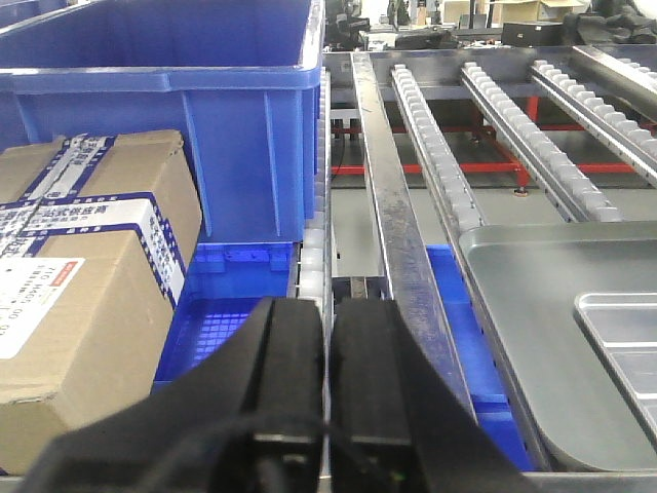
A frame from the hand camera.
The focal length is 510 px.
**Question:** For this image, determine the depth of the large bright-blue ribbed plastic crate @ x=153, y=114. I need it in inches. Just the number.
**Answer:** 16.9

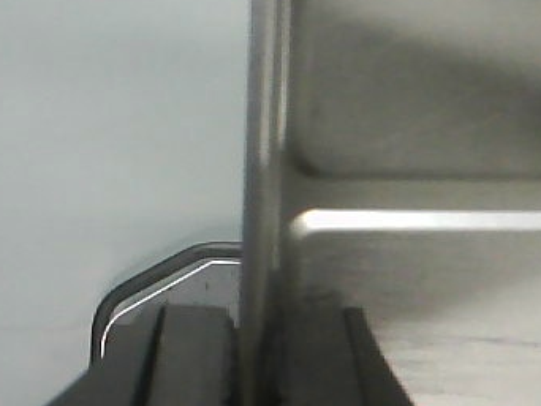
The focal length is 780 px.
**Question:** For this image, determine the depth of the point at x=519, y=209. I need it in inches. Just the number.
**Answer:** 5.6

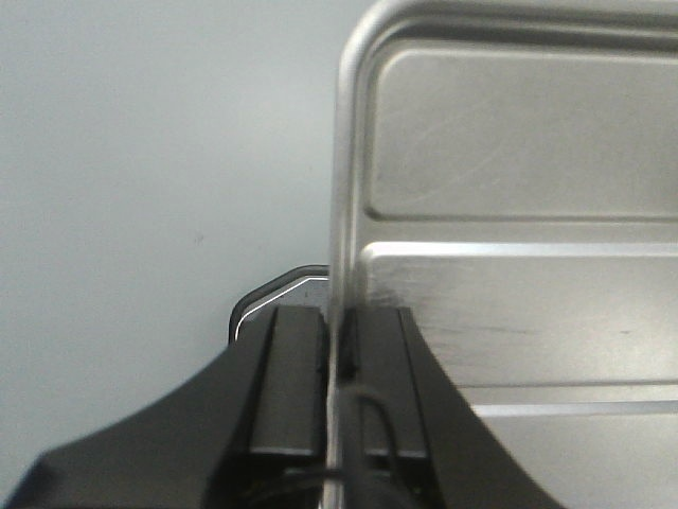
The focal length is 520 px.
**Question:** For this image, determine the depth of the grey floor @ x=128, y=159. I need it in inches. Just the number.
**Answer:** 36.8

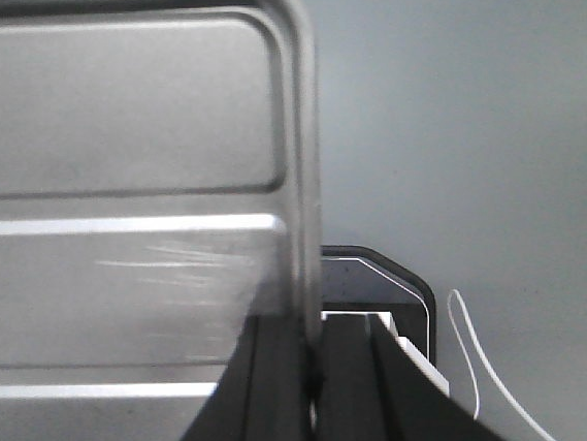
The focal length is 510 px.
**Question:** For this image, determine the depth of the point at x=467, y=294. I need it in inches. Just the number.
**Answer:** 36.6

